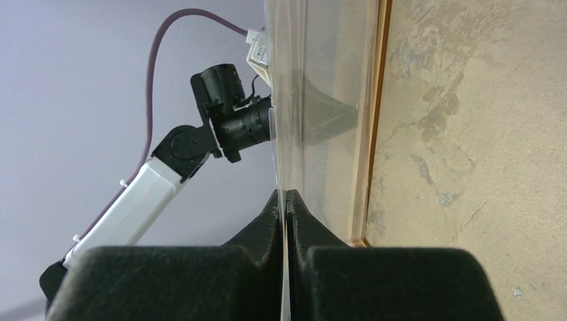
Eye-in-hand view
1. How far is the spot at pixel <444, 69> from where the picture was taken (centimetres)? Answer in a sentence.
In camera coordinates, the spot at pixel <444, 69> has a depth of 24.9 centimetres.
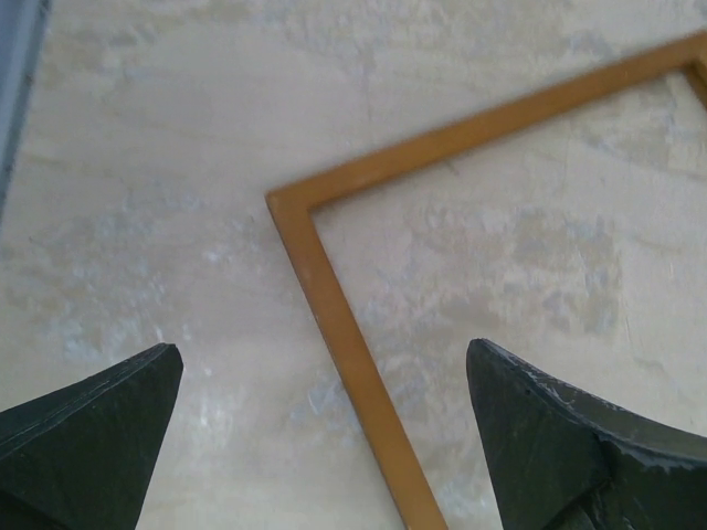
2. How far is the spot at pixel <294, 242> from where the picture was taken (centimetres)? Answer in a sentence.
In camera coordinates, the spot at pixel <294, 242> has a depth of 27.8 centimetres.
